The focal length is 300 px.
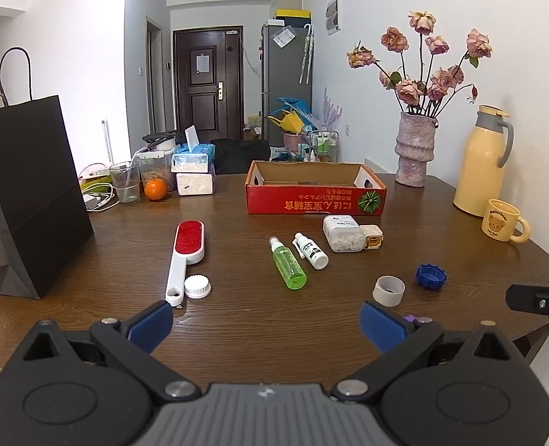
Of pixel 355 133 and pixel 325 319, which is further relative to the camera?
pixel 355 133

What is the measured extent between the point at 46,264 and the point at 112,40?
9.422 feet

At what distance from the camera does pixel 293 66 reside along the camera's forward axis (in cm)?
302.1

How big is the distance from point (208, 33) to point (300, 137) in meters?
3.014

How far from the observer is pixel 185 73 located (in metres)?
4.385

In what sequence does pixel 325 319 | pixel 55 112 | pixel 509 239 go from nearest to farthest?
pixel 325 319 < pixel 55 112 < pixel 509 239

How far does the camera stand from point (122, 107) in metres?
2.536

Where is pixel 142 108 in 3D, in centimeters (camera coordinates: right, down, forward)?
(-157.6, -139.6, 312.2)

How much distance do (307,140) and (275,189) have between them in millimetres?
1933

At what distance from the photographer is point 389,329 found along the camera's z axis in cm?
10.6

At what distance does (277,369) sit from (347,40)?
235.8 cm

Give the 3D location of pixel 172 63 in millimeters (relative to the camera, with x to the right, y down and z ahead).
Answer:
(-1703, -2705, 4240)

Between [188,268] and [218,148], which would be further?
[218,148]

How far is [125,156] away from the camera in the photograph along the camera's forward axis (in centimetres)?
276.9

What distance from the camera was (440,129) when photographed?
3.500 ft

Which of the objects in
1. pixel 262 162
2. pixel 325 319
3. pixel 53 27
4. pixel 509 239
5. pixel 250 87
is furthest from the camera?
pixel 250 87

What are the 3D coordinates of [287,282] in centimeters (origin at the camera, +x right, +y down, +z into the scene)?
(1.9, 8.9, 43.4)

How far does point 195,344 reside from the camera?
0.338m

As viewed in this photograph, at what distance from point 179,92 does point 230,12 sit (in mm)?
1659

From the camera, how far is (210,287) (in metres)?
0.437

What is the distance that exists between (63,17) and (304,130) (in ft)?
9.557

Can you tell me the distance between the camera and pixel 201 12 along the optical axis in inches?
153.33

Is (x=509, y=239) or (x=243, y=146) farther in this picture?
(x=243, y=146)
